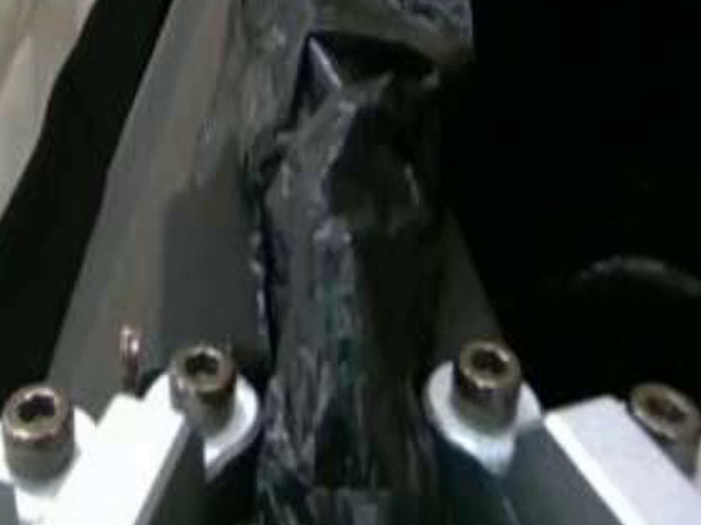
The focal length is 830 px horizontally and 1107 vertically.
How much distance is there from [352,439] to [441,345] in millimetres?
19

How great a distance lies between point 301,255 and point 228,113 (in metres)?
0.034

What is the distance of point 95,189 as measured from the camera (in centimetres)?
63.2

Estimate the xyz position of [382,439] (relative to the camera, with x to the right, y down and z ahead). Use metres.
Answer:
(0.003, 0.014, 0.090)

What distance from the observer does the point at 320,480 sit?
0.088m

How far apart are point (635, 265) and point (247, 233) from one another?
0.447ft

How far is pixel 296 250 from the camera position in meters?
0.101

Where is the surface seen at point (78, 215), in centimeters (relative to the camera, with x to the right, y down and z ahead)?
(-20.9, -2.7, 60.4)

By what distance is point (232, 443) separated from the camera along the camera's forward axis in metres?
0.093

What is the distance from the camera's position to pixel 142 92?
721 mm

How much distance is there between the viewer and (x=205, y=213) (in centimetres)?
11.6

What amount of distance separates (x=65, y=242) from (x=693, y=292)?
18.36 inches

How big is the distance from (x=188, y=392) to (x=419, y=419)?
2.6 centimetres

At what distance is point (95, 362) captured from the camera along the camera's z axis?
568 mm

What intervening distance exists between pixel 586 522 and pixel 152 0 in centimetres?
74.9

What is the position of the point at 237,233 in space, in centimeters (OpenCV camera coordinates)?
(-1.6, -0.3, 11.3)

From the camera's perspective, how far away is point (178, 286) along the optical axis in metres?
0.107

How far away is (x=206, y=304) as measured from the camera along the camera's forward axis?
0.343 feet
